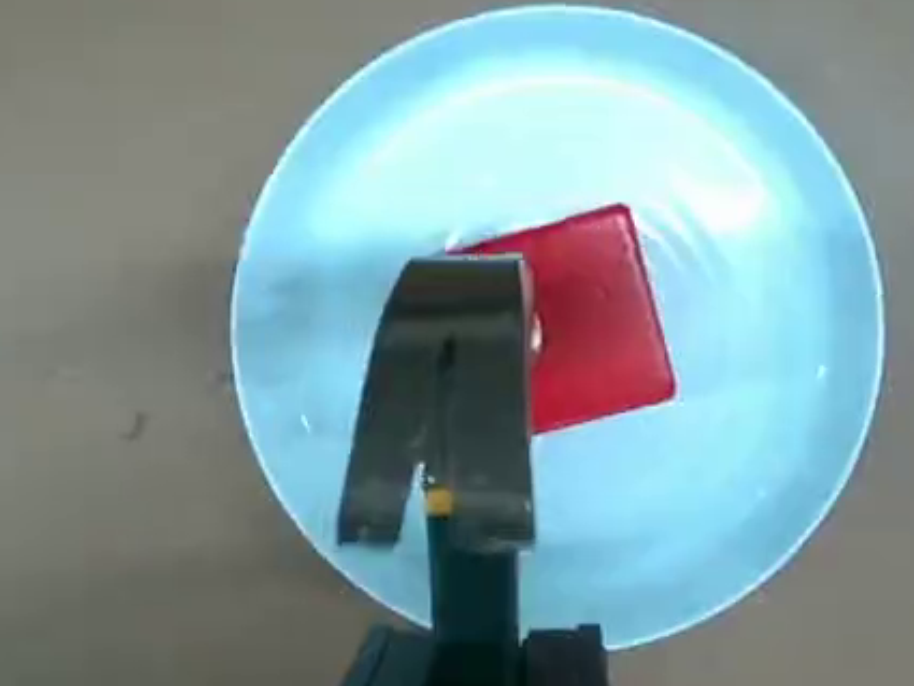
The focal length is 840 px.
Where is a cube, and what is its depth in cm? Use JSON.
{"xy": [581, 321], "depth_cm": 20.3}
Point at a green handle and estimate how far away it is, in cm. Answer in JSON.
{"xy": [476, 592], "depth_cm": 12.4}
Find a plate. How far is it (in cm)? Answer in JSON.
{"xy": [770, 439], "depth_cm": 25.5}
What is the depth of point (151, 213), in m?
0.25
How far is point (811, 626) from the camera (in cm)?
27.0
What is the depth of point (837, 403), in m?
0.25
